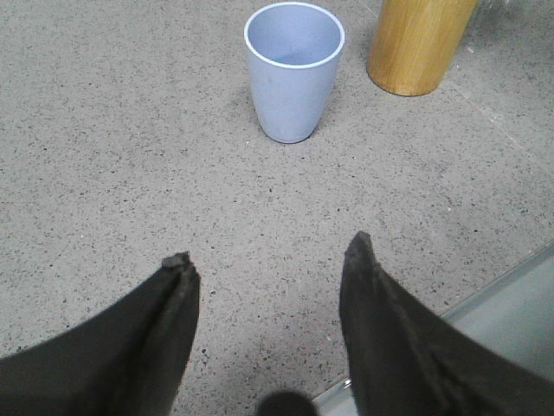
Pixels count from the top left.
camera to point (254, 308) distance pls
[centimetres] 32 centimetres
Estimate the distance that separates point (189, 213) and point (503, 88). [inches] 14 inches
